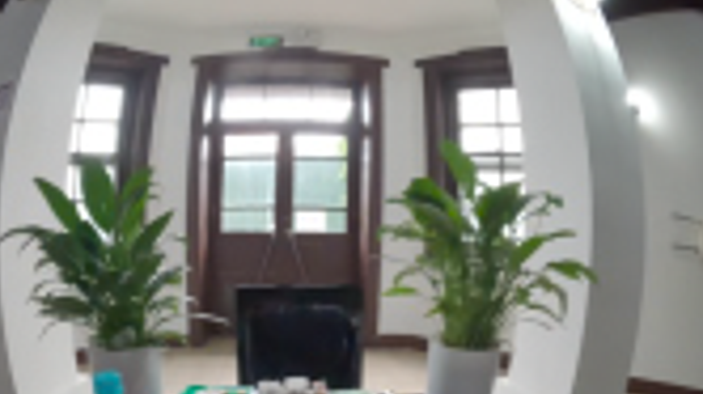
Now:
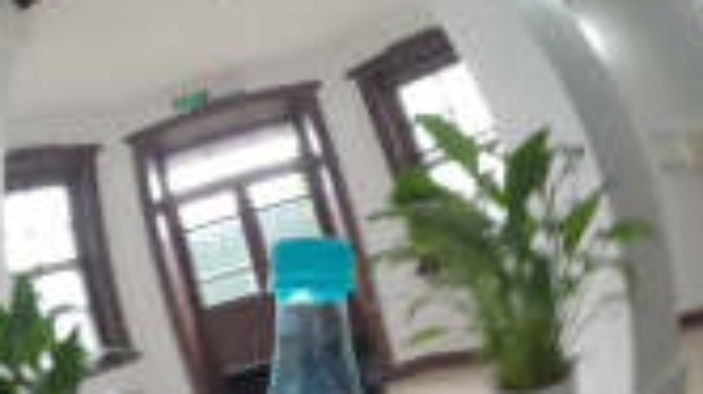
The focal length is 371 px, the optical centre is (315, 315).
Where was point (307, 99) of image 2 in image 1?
[372, 73]
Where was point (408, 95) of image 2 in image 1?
[466, 99]
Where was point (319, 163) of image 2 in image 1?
[365, 133]
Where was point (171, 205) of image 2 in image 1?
[218, 131]
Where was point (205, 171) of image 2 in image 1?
[258, 109]
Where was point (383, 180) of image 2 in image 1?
[417, 165]
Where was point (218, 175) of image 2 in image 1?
[268, 116]
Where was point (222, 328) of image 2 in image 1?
[231, 254]
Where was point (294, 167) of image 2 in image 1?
[341, 129]
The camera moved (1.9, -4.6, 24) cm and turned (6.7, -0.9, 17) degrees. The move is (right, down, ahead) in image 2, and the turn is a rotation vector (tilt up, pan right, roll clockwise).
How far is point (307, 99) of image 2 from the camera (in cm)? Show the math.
In image 1: (372, 73)
Lens distortion: too large to triangulate
Depth by eye ≈ 312.5 cm
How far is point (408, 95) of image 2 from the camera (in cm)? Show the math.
In image 1: (466, 99)
Lens distortion: too large to triangulate
Depth by eye ≈ 313.7 cm
